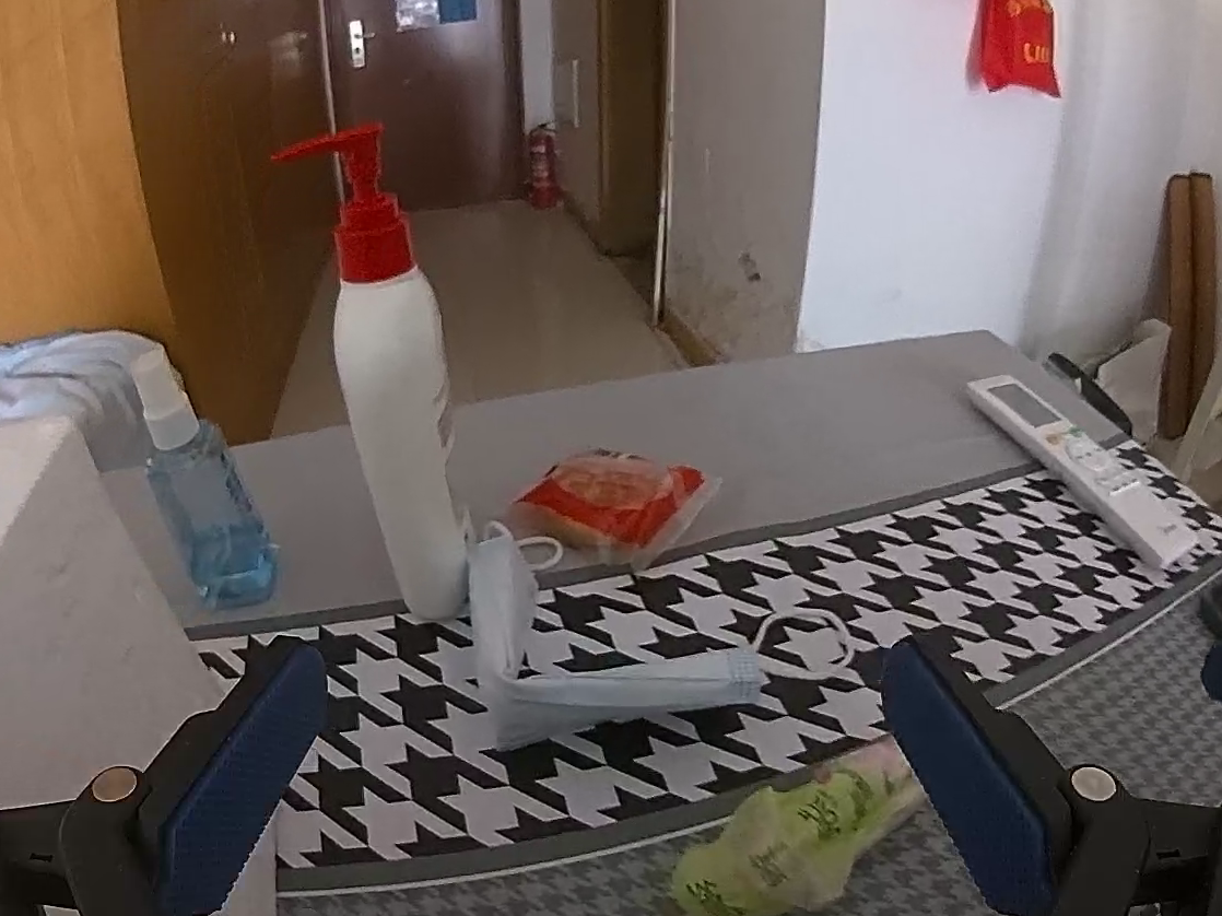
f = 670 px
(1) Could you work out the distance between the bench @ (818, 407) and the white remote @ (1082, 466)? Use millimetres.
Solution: ~176 millimetres
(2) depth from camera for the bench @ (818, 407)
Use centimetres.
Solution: Its depth is about 41.3 centimetres.
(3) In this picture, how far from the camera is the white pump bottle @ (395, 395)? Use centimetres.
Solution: Close to 22.2 centimetres.
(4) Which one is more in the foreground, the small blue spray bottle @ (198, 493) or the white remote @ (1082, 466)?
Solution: The small blue spray bottle sits closer.
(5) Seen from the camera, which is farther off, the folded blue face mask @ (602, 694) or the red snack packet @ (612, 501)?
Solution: The red snack packet is the more distant one.
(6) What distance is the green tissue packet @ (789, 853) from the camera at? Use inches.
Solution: 6.1 inches.
